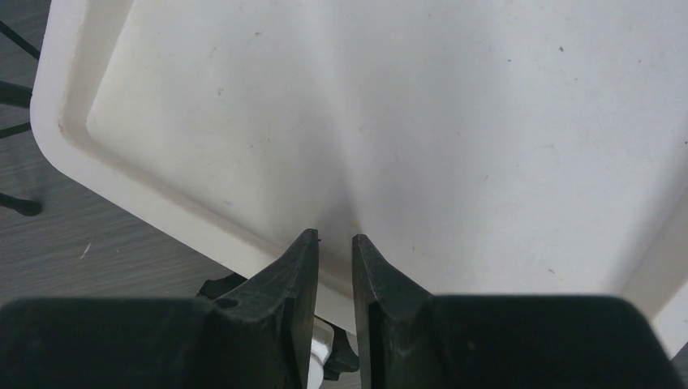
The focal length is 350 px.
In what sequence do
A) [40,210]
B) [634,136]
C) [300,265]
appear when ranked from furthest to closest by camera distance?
[40,210], [634,136], [300,265]

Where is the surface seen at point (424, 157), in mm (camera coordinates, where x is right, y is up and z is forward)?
(35, 17, 143)

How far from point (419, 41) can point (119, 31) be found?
4.97 inches

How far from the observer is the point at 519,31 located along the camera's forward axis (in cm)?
13.5

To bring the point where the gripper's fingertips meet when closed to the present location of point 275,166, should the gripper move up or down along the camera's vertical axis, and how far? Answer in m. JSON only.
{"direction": "up", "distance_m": 0.032}

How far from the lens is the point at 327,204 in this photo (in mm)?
149

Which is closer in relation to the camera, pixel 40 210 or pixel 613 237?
pixel 613 237

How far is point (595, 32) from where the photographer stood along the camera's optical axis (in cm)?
13.3

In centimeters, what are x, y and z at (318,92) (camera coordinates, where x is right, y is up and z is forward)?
(-0.9, 4.4, 14.4)

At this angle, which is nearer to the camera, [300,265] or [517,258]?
[300,265]

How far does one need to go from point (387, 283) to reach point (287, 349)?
31mm

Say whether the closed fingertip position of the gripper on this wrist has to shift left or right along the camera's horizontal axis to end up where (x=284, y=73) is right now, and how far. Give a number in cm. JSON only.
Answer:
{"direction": "left", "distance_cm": 2.0}

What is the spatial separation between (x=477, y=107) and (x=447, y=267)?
0.07 m

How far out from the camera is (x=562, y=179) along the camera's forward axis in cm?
14.0

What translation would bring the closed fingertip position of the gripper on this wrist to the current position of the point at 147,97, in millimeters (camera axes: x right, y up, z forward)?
(-81, 62, 2)

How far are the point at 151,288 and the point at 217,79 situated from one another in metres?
0.36

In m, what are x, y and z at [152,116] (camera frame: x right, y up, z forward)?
(-0.081, 0.036, 0.152)

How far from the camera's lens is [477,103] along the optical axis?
0.14 m

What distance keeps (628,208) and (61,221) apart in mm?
537

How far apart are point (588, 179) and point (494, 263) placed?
0.05 metres

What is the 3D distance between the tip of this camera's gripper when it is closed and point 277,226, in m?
0.03

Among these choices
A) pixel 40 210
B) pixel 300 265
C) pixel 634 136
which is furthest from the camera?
pixel 40 210

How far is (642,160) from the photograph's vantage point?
5.39 inches

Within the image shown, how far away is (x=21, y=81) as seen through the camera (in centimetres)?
41.4

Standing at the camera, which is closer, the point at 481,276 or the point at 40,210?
the point at 481,276

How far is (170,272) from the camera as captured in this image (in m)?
0.41

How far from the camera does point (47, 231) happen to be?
16.74 inches
